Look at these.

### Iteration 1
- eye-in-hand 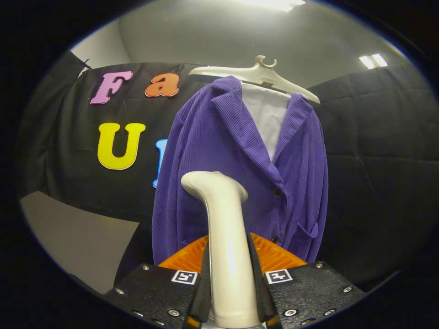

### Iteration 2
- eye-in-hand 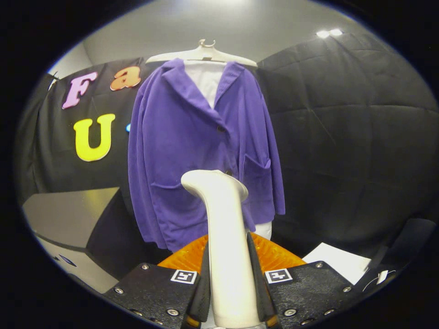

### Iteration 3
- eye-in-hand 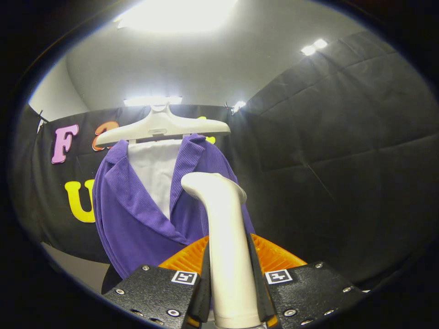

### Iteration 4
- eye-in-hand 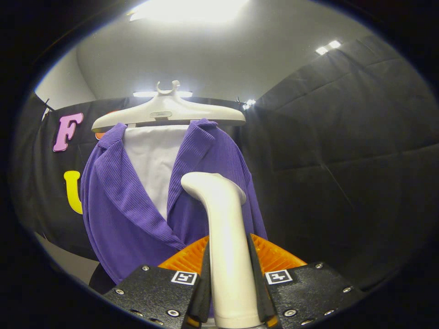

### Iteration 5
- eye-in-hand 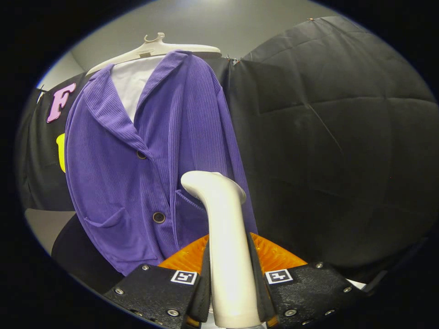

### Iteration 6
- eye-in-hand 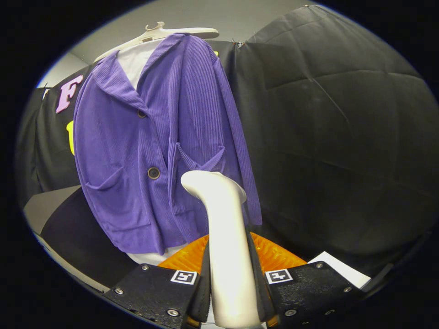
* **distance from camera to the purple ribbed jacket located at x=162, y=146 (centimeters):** 25
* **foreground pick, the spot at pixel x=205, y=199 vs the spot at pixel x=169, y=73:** spot at pixel x=205, y=199
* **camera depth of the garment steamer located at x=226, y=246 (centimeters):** 10
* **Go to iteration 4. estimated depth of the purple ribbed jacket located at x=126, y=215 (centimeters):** 19
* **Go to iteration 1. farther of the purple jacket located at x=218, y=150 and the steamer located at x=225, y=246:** purple jacket
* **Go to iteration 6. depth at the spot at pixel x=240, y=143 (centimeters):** 29
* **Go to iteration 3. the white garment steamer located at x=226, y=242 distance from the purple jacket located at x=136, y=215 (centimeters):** 22
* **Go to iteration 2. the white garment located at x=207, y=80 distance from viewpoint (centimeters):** 35
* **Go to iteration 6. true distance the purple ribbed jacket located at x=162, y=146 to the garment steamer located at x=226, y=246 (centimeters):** 21
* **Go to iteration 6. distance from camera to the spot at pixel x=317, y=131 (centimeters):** 45
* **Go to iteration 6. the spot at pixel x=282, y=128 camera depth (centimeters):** 63
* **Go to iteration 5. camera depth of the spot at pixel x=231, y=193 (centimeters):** 15
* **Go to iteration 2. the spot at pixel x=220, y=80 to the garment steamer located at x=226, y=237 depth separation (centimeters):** 24
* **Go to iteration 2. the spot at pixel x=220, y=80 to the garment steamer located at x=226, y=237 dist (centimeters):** 41
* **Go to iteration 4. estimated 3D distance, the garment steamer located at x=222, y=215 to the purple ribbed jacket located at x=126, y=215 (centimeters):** 16
